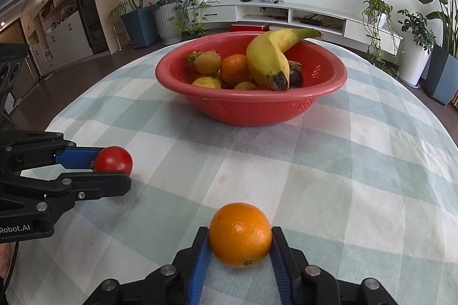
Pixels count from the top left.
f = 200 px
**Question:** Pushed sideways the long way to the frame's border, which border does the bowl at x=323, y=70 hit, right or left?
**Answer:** left

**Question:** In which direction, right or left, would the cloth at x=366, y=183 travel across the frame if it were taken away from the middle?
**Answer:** right

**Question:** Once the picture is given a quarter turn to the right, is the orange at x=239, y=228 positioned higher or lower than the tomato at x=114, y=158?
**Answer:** lower

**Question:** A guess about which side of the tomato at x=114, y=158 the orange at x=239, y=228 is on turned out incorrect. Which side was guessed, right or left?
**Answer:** left

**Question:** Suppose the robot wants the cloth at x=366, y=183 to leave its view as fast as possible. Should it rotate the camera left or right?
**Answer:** left

